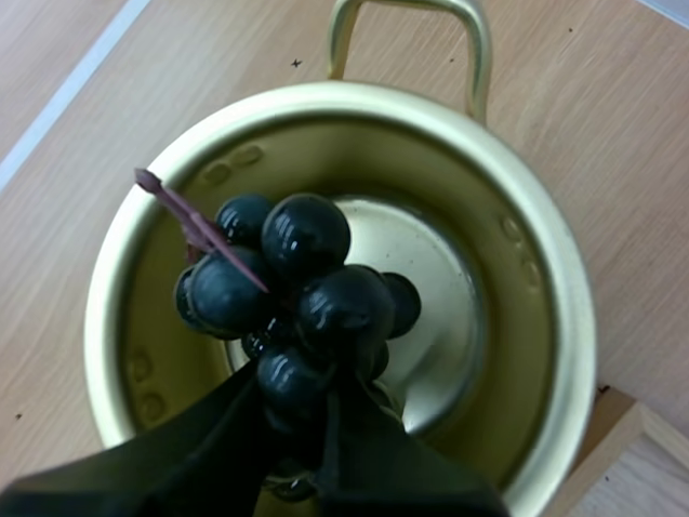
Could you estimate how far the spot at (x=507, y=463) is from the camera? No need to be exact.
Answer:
It's about 12 centimeters away.
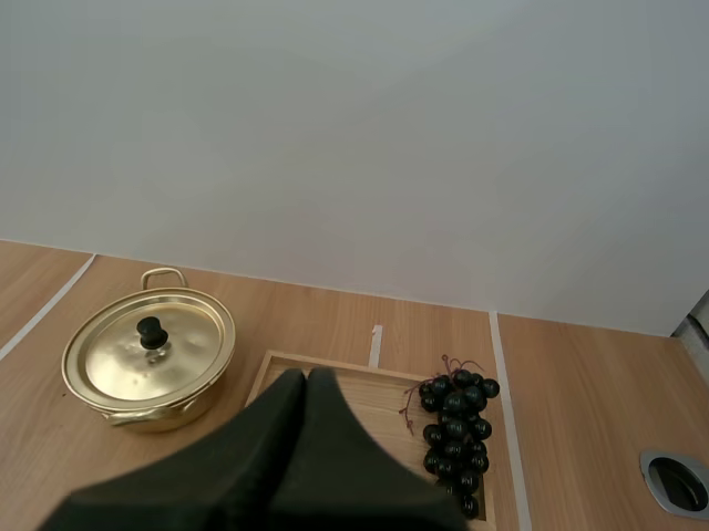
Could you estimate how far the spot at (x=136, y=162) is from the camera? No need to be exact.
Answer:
It's about 55 centimeters away.
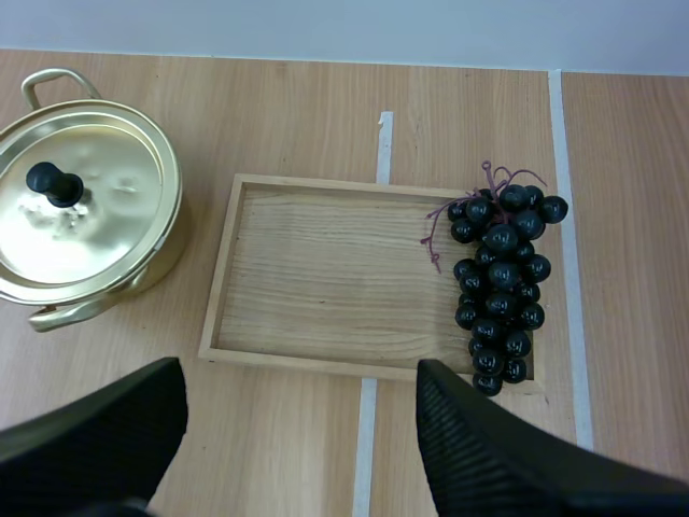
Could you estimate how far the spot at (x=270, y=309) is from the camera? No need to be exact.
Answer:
It's about 35 centimeters away.
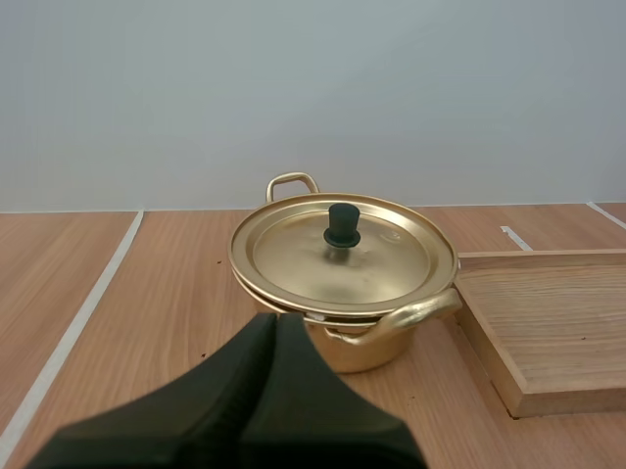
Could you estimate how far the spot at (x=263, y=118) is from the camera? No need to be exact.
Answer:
It's about 44 centimeters away.
